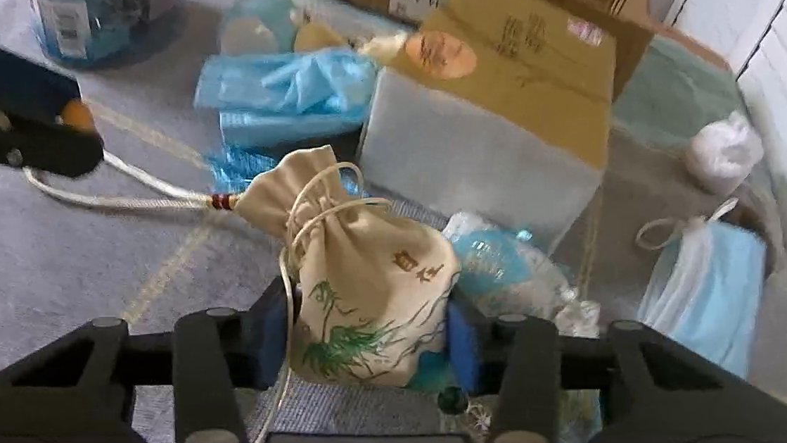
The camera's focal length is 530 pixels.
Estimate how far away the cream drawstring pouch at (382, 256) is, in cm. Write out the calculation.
Actual size ≈ 4.1 cm
Edges: (296, 289), (441, 234)
Size in the image = √((441 − 296)² + (289 − 234)²) = 155 px
Distance from the camera = focal length × actual size ÷ size in the image = 530 × 4.1 ÷ 155 = 14.0 cm
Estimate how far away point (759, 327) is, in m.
0.211
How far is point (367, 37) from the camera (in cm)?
32.5
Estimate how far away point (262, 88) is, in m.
0.231
